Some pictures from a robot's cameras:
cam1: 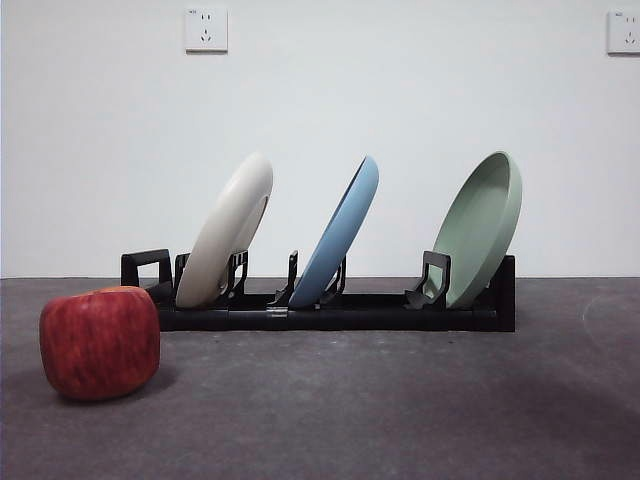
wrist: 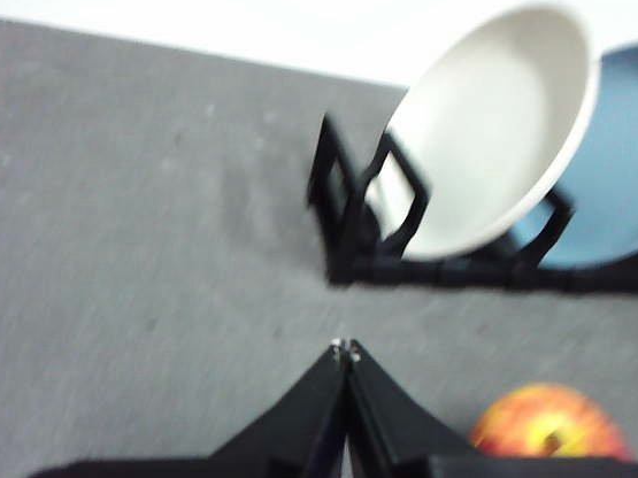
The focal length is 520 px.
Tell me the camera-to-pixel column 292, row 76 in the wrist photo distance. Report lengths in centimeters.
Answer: Maybe 74.3 cm.
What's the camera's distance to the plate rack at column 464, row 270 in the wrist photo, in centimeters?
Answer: Looks like 39.1 cm.
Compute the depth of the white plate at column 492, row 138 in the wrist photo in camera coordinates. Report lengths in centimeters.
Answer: Somewhere near 40.1 cm.
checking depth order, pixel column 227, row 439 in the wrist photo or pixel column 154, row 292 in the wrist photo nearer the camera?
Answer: The nearer one is pixel column 227, row 439 in the wrist photo.
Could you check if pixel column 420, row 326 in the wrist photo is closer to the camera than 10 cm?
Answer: no
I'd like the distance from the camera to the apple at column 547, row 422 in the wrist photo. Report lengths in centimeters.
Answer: 22.7 cm or so.
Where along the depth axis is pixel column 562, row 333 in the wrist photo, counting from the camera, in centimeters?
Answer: Looks like 37.9 cm.
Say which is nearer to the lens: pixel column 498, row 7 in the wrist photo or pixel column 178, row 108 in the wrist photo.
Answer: Pixel column 178, row 108 in the wrist photo, by the look of it.
